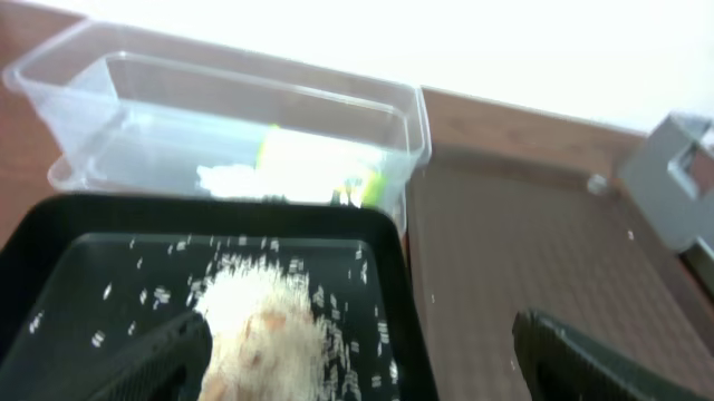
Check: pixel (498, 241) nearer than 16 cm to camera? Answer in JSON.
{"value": false}

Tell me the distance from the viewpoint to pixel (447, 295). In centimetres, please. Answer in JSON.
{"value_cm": 32.0}

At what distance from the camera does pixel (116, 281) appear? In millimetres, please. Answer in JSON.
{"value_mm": 268}

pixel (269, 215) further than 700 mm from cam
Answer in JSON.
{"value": false}

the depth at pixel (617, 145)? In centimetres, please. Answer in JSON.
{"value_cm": 59.1}

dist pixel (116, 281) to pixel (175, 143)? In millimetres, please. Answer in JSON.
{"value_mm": 115}

